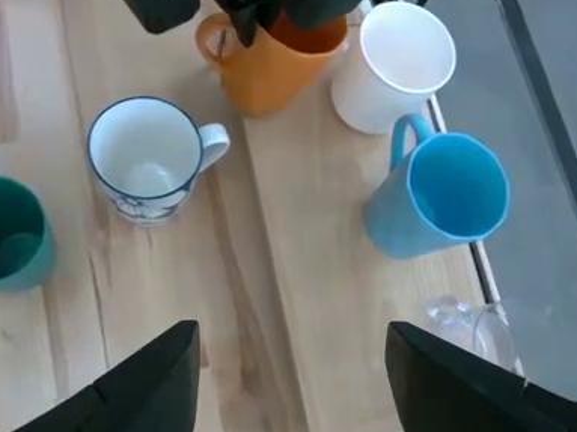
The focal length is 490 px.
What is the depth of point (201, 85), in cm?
50.9
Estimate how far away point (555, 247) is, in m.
1.563
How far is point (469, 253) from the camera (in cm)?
47.0
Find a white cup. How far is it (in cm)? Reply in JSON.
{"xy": [406, 59], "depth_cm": 40.6}
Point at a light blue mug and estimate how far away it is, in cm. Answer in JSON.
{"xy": [443, 193], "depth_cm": 42.4}
